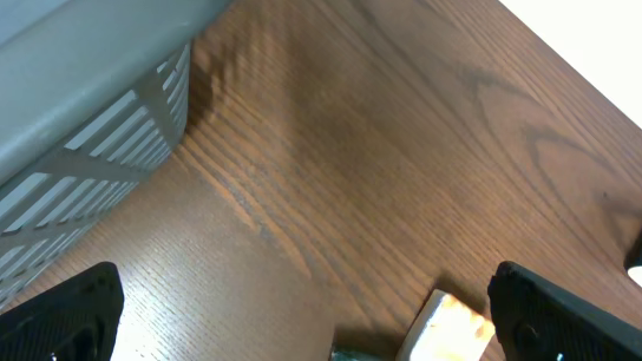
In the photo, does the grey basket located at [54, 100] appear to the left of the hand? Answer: yes
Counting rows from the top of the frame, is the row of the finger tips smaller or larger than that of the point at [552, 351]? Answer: smaller
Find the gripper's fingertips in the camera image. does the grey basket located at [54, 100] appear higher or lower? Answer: higher
